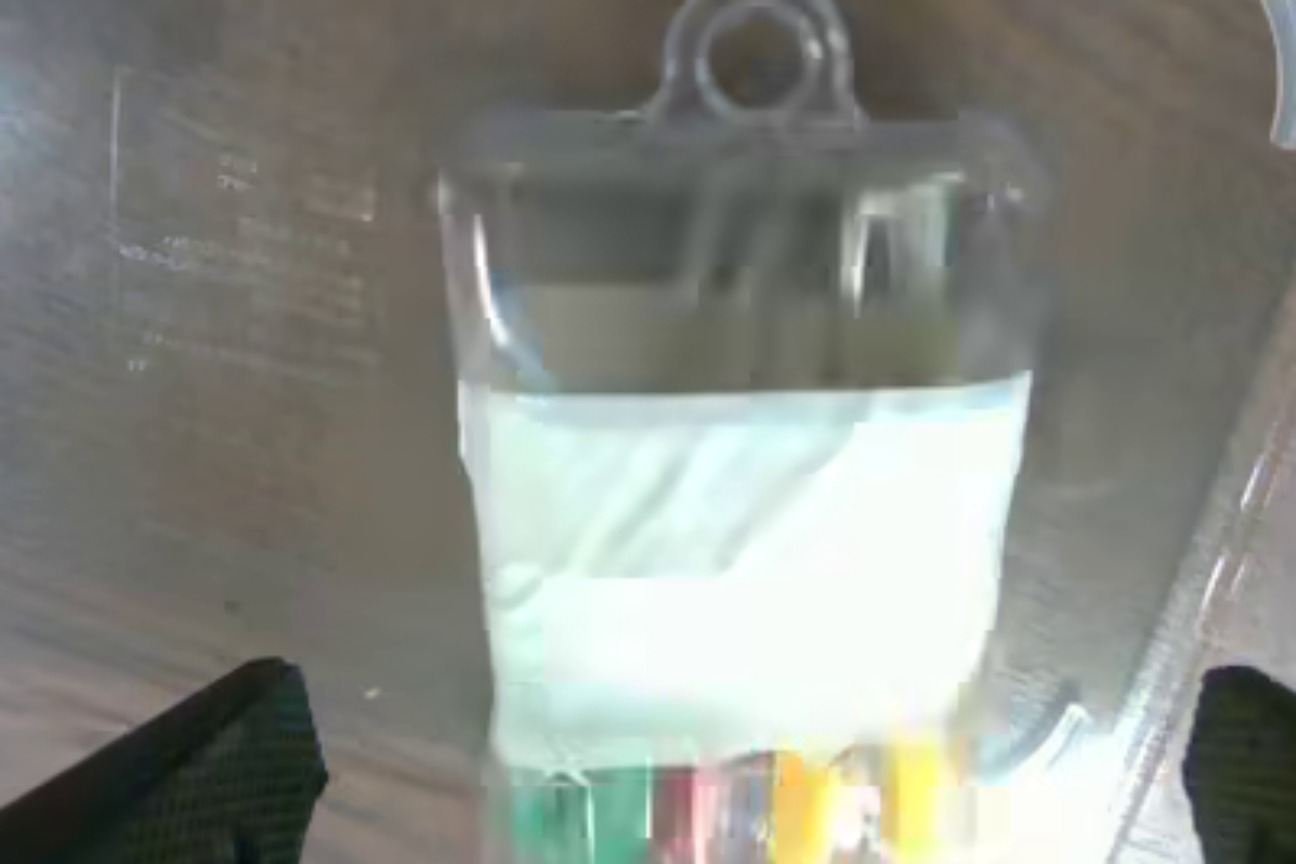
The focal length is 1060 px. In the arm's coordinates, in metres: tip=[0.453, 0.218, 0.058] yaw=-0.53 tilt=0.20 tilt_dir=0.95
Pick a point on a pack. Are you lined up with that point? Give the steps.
Pack: pixel (751, 495)
Spot straight below the gripper: (736, 569)
Offset right in the picture: about 0.001 m
Offset up in the picture: about 0.010 m
Picture right, in the arm's axes = (cos(yaw), sin(yaw)) = (cos(-0.53), sin(-0.53)) = (0.863, -0.506)
Picture up, in the arm's axes = (-sin(yaw), cos(yaw)) = (0.506, 0.863)
Move = offset right * picture right + offset up * picture up = 0.001 * (0.863, -0.506) + 0.010 * (0.506, 0.863) = (0.006, 0.008) m
New position = tip + move = (0.453, 0.218) + (0.006, 0.008) = (0.459, 0.226) m
Length of the move = sqrt(0.006^2 + 0.008^2) = 0.010 m
Lined up (within 0.02 m)? 0.010 < 0.02, so yes
